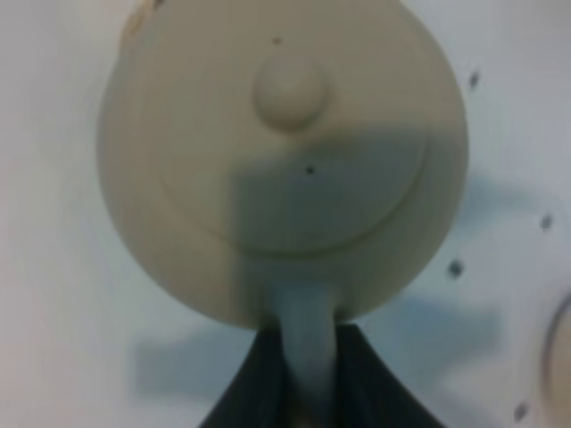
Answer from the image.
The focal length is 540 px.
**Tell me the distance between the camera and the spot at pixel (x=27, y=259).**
252 mm

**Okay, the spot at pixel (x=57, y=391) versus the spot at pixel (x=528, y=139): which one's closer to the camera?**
the spot at pixel (x=57, y=391)

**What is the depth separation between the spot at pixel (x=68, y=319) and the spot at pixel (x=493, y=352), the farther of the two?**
75 mm

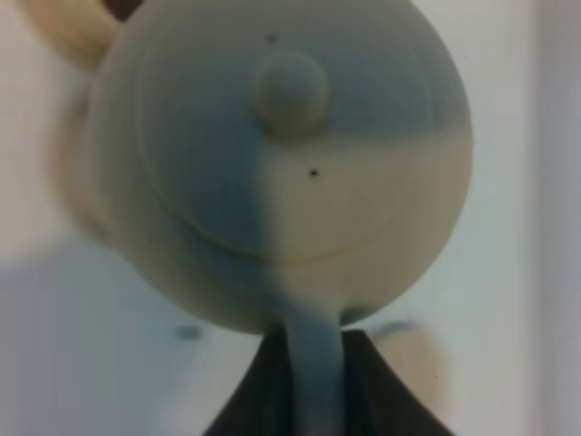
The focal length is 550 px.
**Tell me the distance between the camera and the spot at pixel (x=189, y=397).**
312 mm

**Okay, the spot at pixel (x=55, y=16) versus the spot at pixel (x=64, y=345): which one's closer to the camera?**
the spot at pixel (x=55, y=16)

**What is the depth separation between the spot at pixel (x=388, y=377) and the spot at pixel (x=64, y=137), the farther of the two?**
139 mm

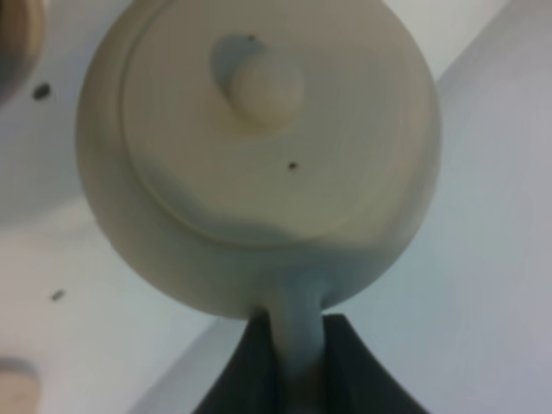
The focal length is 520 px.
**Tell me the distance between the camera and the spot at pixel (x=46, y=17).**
175 mm

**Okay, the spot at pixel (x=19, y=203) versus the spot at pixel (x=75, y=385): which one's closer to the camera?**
the spot at pixel (x=19, y=203)

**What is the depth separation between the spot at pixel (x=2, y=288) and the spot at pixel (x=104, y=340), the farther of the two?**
99 mm

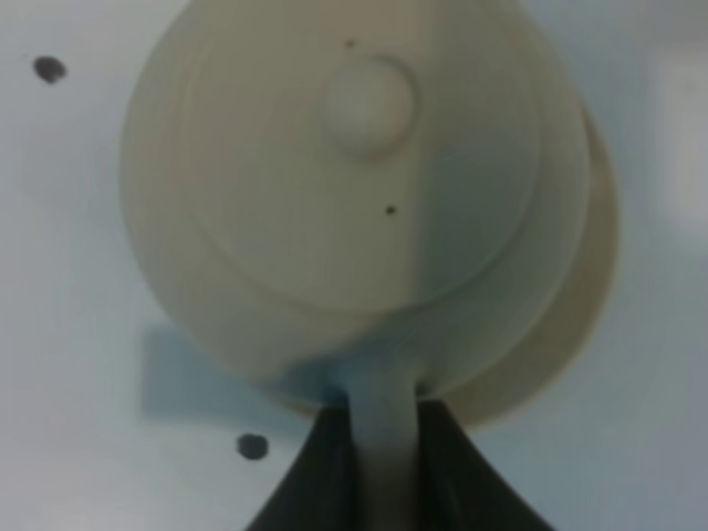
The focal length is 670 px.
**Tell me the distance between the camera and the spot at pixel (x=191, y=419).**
179 mm

